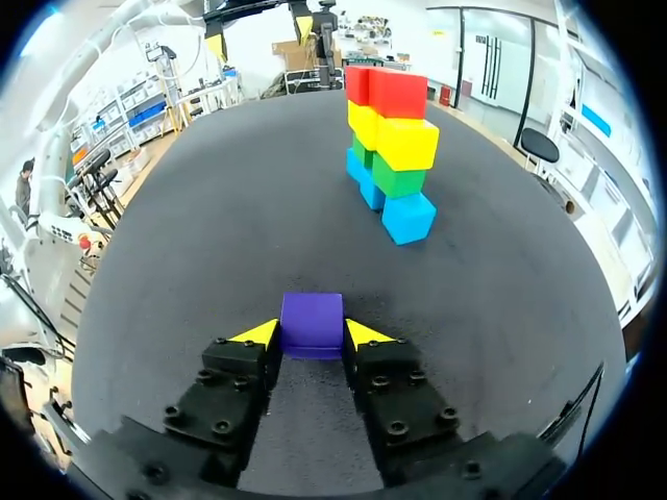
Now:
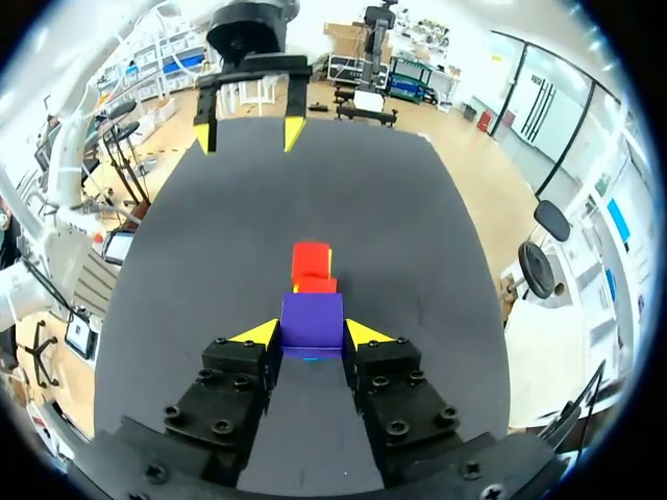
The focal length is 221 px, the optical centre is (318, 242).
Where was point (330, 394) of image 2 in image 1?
[457, 282]
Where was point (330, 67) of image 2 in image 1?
[288, 84]
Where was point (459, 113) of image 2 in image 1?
hidden
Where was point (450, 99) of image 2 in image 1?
hidden
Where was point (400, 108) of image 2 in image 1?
hidden
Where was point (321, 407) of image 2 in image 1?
[456, 308]
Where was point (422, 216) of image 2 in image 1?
hidden
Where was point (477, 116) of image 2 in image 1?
[437, 93]
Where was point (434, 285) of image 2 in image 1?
[478, 166]
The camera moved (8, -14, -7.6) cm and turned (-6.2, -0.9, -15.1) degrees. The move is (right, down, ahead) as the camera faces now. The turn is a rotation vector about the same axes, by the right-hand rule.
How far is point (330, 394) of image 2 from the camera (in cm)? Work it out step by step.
Same point in image 1: (457, 282)
Lens distortion: too large to triangulate
Depth ≈ 21.6 cm
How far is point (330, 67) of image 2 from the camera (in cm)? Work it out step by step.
Same point in image 1: (288, 84)
Lens distortion: too large to triangulate
Depth ≈ 262.7 cm
